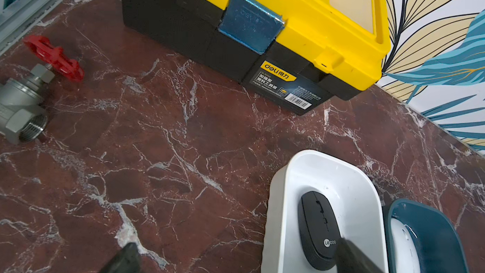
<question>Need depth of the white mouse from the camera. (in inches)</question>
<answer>14.5 in</answer>
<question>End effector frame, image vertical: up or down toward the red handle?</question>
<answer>Up</answer>
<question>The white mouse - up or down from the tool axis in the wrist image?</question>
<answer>Down</answer>
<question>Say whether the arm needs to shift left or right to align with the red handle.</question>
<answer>Left</answer>
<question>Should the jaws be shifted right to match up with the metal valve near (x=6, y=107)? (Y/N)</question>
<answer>N</answer>
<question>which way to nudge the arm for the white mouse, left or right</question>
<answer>Right</answer>
